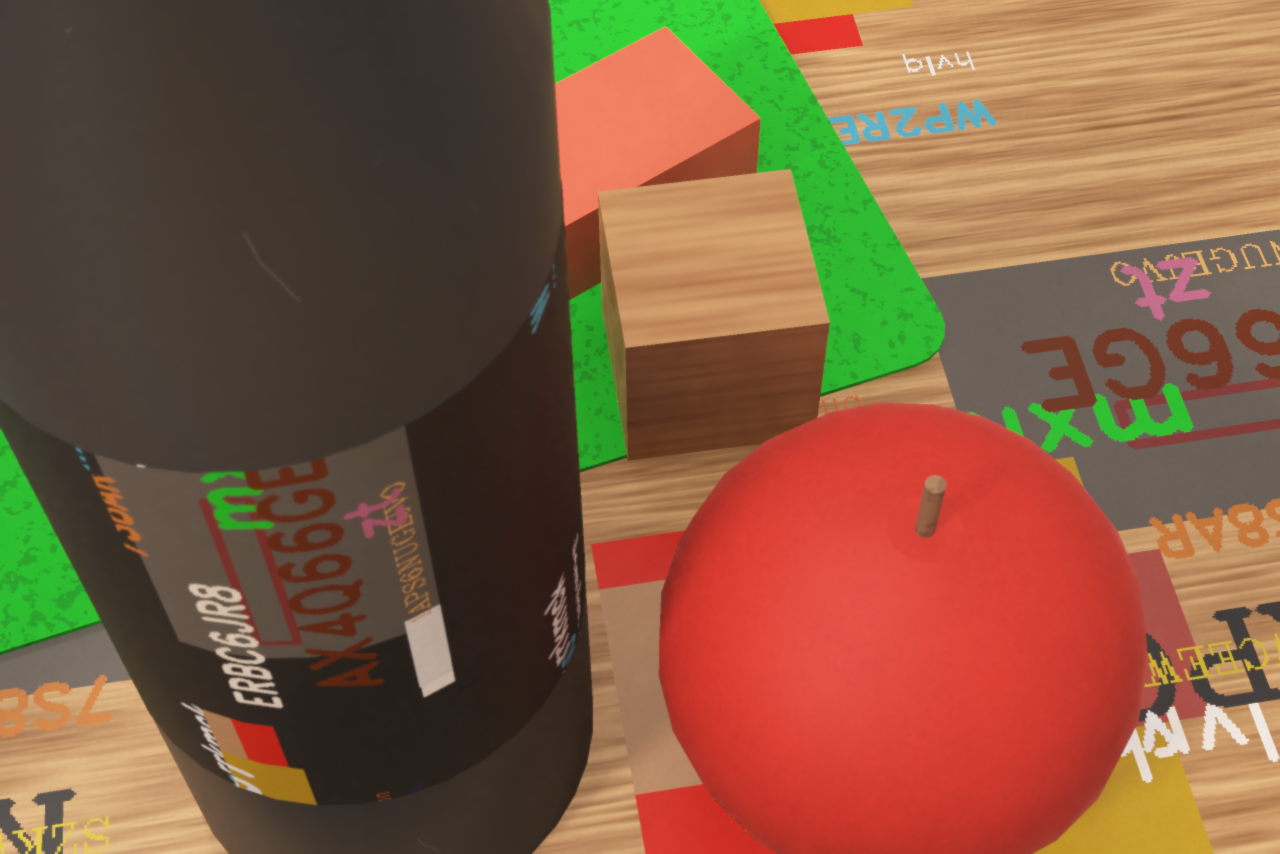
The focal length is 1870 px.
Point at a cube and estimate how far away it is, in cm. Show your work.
Pixel: (710, 312)
Endpoints: (699, 180), (732, 447)
Apparent size = sqrt((732 - 699)^2 + (447 - 180)^2) = 269 px
Real size ≈ 4.3 cm
Distance = focal length * real size / apparent size = 1870 * 4.3 / 269 = 29.9 cm
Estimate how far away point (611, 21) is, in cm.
35.6
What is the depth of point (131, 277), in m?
0.14
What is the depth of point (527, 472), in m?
0.19
